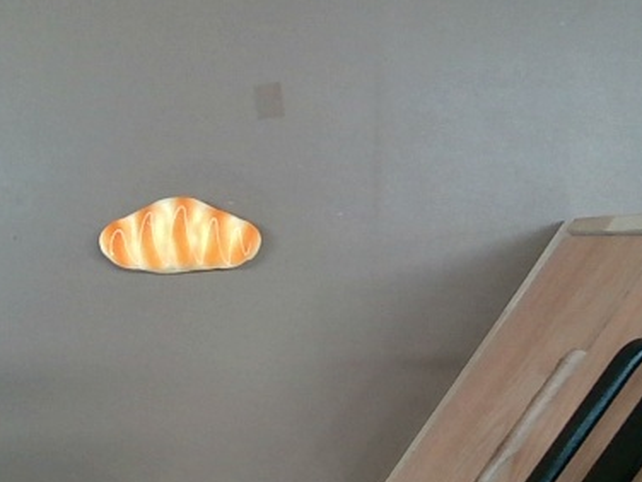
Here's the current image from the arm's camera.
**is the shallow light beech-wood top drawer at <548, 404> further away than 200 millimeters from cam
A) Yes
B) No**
A

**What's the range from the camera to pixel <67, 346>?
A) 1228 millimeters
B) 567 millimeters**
B

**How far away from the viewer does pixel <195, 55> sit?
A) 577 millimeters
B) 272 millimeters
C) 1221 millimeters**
A

